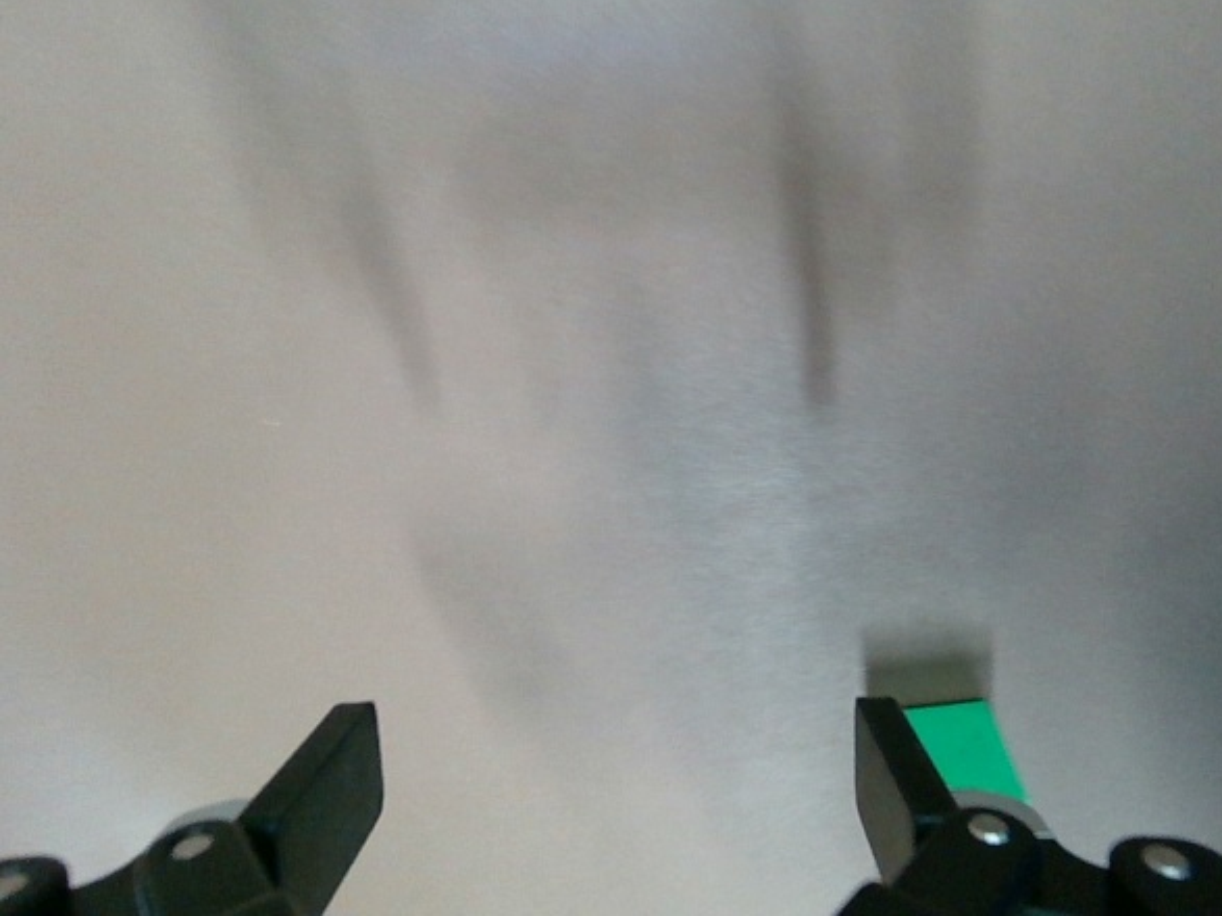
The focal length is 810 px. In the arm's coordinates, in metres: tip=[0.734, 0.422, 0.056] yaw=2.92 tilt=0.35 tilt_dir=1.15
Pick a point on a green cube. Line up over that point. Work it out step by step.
Green cube: at (969, 748)
Going straight down, the gripper lands at: (641, 561)
Gap right in the image ~ 0.087 m
Gap up in the image ~ -0.046 m
Image right, in the arm's axes = (cos(yaw), sin(yaw)) = (cos(2.92), sin(2.92)) = (-0.976, 0.220)
Image up, in the arm's axes = (-sin(yaw), cos(yaw)) = (-0.220, -0.976)
Move = gap right * image right + gap up * image up = 0.087 * (-0.976, 0.220) + (-0.046) * (-0.220, -0.976) = (-0.075, 0.064) m
New position = tip + move = (0.734, 0.422) + (-0.075, 0.064) = (0.659, 0.486) m
Distance to move = sqrt((-0.075)**2 + 0.064**2) = 0.099 m
Lined up before the move (within 0.02 m)? 0.099 >= 0.02, so no
